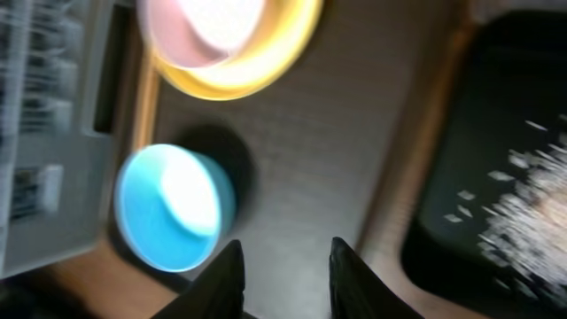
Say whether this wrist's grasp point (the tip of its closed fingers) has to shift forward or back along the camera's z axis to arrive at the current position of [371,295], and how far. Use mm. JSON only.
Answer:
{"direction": "back", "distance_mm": 33}

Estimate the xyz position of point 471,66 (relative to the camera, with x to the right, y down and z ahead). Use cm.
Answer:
(14.0, -6.7, 20.9)

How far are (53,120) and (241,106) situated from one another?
0.628 feet

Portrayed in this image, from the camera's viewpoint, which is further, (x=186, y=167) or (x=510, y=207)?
(x=186, y=167)

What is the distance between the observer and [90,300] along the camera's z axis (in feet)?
1.29

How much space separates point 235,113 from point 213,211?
104 mm

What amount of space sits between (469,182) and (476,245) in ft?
0.16

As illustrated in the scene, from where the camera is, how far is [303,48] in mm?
251

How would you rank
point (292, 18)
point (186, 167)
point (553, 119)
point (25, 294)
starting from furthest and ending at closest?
1. point (25, 294)
2. point (186, 167)
3. point (292, 18)
4. point (553, 119)

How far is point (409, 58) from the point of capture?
0.735ft

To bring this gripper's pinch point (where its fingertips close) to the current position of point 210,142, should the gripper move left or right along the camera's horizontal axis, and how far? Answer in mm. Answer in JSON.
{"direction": "left", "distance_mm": 73}

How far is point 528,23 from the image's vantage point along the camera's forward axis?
19.2 centimetres

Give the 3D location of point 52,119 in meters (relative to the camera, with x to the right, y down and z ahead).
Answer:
(-0.230, -0.039, 0.287)

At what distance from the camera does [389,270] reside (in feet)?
0.80

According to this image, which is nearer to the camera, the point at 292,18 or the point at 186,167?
the point at 292,18

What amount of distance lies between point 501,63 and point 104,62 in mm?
369

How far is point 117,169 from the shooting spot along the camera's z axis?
345 mm

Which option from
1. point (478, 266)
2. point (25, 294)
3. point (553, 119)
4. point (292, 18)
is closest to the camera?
point (553, 119)

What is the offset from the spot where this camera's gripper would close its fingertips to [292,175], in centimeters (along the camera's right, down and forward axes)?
(1.1, -1.9, 17.3)

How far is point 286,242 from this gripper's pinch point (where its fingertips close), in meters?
0.19

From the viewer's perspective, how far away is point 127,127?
0.33m

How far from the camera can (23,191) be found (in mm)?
285

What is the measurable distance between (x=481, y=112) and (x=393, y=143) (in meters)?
0.06

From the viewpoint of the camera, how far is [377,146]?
9.35 inches

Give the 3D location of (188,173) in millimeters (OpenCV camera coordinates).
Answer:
(-98, 16, 306)

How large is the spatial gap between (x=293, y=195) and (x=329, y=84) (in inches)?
4.12

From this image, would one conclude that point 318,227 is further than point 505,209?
Yes
